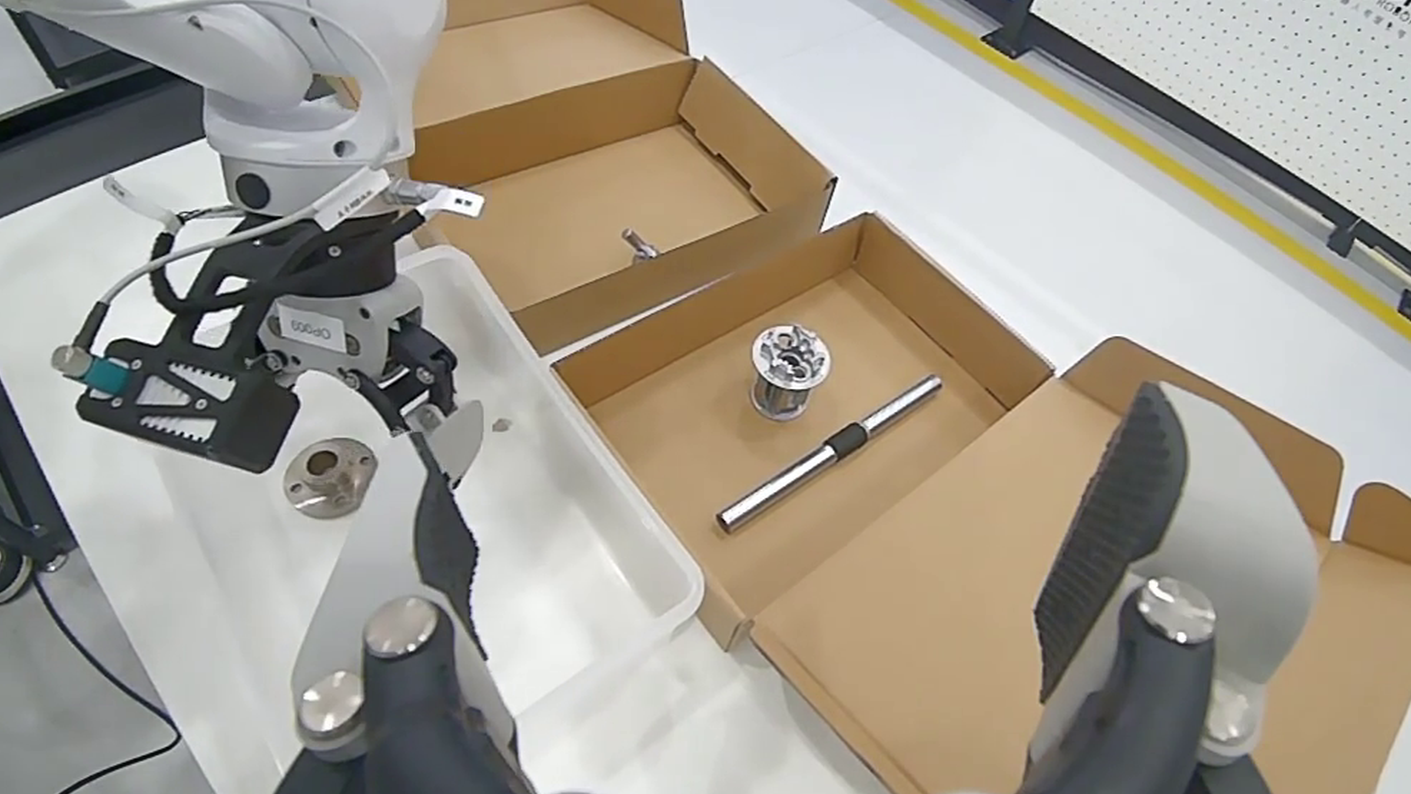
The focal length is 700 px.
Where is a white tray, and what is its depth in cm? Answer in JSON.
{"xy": [581, 524], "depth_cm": 44.5}
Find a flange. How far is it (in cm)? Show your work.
Position in the image: (325, 477)
Endpoints: (308, 517), (348, 437)
Size in the image = √((348 - 308)² + (517 - 437)²) = 89 px
Real size ≈ 5.1 cm
Distance = focal length × real size / size in the image = 700 × 5.1 / 89 = 40.1 cm
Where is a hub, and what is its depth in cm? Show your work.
Position in the image: (782, 368)
Endpoints: (790, 325), (793, 419)
Size in the image = √((793 - 790)² + (419 - 325)²) = 94 px
Real size ≈ 7.1 cm
Distance = focal length × real size / size in the image = 700 × 7.1 / 94 = 52.9 cm
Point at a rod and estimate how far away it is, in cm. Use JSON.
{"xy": [832, 452], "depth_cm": 50.1}
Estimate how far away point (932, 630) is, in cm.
38.9
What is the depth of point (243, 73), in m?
0.253
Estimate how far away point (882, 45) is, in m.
1.760
